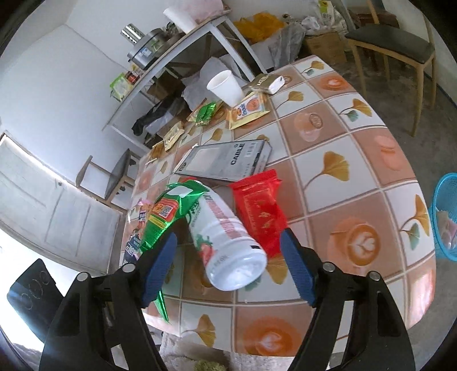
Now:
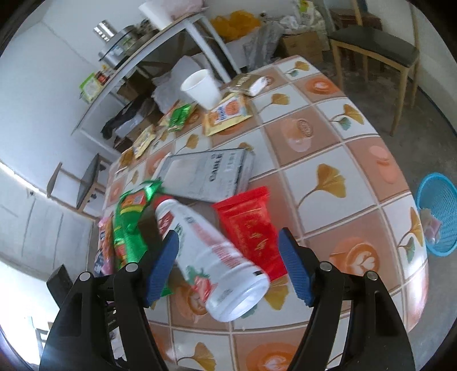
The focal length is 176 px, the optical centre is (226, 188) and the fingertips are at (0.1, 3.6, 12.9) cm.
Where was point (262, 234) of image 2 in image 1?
[270, 213]
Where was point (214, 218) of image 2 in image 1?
[230, 196]
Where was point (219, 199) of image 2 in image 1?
[237, 179]
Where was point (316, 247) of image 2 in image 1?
[318, 225]
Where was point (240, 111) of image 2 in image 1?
[259, 108]
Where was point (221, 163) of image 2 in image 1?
[241, 151]
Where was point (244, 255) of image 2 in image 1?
[251, 231]
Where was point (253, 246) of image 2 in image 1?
[261, 224]
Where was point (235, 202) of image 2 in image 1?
[249, 183]
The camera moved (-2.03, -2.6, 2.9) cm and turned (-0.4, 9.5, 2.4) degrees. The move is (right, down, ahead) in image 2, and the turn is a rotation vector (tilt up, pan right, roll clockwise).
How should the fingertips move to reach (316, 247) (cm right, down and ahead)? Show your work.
Match in image 1: (318, 225)
Lens distortion: too large to triangulate
Depth ≈ 16.2 cm
Right of the camera ≈ 9.6 cm
Down from the camera ≈ 6.3 cm
Offset = (right, down, depth) − fingertips = (9.6, 6.3, 16.2) − (0.1, 3.6, 12.9) = (9.5, 2.7, 3.3) cm
Between the fingers? no
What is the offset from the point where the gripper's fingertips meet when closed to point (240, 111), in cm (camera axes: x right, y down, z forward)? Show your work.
Match in image 1: (259, 108)
Lens distortion: too large to triangulate
Depth ≈ 31.7 cm
Right of the camera ≈ 2.6 cm
Down from the camera ≈ -14.8 cm
Offset = (right, down, depth) − fingertips = (2.6, -14.8, 31.7) − (0.1, 3.6, 12.9) = (2.5, -18.4, 18.8) cm
Between the fingers? no
